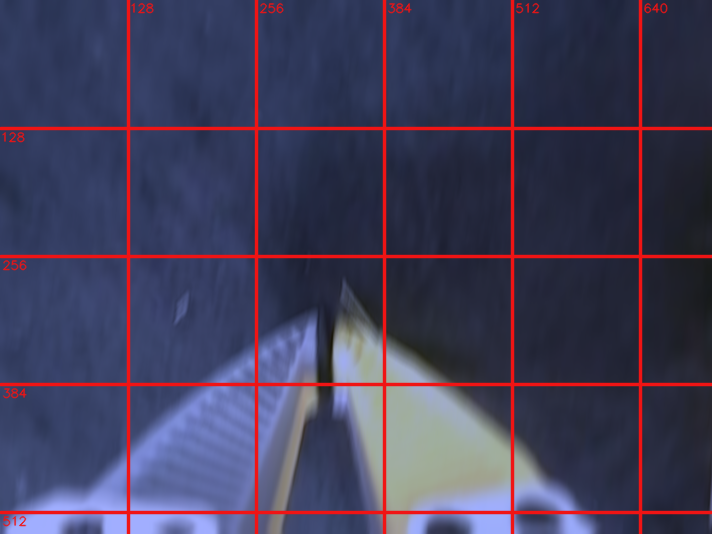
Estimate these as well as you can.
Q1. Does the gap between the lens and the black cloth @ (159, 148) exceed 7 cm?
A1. Yes.

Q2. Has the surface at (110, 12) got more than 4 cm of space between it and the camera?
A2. Yes.

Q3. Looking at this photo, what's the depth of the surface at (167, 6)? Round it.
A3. 9 cm.

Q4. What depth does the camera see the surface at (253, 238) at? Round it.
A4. 10 cm.

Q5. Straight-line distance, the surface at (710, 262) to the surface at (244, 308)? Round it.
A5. 9 cm.

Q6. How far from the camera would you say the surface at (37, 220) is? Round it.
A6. 10 cm.

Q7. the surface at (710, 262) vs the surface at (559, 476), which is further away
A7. The surface at (559, 476).

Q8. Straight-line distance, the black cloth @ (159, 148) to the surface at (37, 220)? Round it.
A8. 3 cm.

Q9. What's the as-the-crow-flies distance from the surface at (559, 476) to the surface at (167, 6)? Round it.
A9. 12 cm.

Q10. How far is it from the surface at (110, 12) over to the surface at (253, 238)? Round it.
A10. 4 cm.

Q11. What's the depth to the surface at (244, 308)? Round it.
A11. 11 cm.

